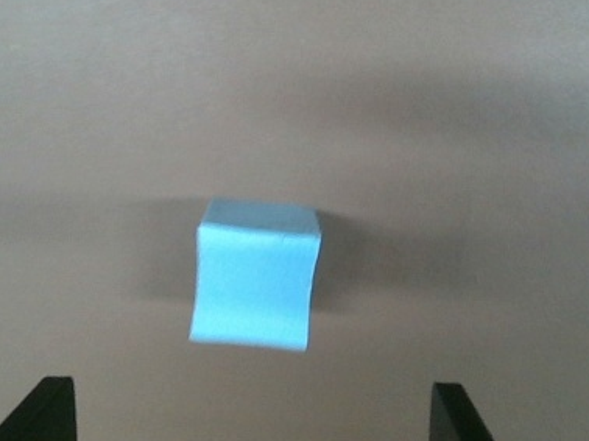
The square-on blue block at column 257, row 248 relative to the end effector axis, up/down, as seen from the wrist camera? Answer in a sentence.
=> From the hand camera's perspective, the square-on blue block at column 257, row 248 is offset from the gripper centerline by 22 mm up.
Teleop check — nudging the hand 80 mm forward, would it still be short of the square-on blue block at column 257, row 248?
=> Yes
